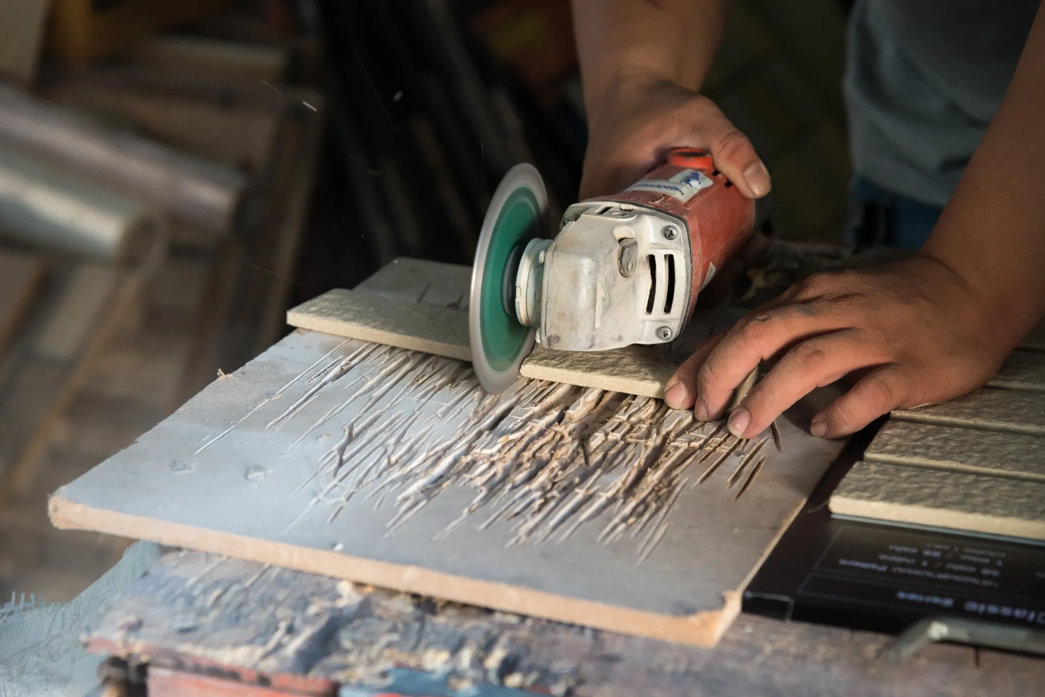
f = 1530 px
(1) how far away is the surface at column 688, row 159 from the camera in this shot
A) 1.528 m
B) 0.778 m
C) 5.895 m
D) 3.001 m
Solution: B)
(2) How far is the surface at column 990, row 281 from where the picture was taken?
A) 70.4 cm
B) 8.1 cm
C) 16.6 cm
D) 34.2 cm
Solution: A)
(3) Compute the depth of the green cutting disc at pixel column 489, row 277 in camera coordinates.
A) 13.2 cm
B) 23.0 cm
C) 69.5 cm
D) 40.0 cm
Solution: C)
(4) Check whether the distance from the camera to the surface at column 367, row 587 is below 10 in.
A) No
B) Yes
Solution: A)
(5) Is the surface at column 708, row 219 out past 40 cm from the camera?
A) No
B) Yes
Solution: B)
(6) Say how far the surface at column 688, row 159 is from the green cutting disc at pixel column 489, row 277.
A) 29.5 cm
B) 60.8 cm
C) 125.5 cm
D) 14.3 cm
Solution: D)
